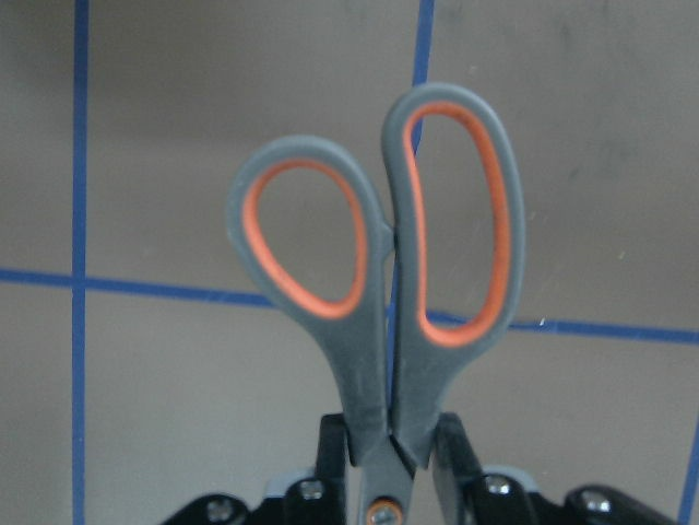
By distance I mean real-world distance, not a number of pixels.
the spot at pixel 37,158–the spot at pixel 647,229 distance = 441 millimetres
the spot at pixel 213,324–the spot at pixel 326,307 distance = 262 millimetres
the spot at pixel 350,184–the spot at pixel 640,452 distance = 371 millimetres
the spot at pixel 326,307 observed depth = 139 millimetres
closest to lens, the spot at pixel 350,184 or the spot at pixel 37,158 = The spot at pixel 350,184
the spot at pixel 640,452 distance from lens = 386 millimetres
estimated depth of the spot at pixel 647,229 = 362 millimetres
